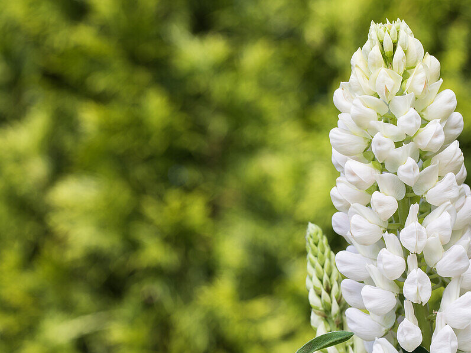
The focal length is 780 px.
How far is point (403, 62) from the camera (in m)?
0.307
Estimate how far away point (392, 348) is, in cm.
29.5
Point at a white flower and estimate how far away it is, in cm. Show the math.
Location: (409, 330)
Opposite edges: (408, 301), (409, 351)
Apparent size = √((409 - 408)² + (351 - 301)²) = 50 px
True size ≈ 1.8 cm
Depth = focal length · true size / apparent size = 780 · 1.8 / 50 = 28.1 cm
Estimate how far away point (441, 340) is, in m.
0.285
